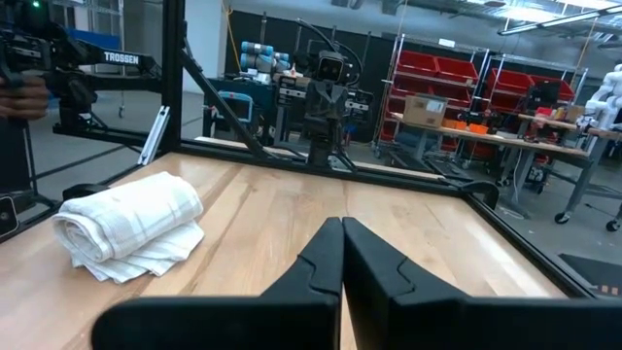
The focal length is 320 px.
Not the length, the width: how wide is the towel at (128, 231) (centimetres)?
10.1
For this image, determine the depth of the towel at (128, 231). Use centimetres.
32.9
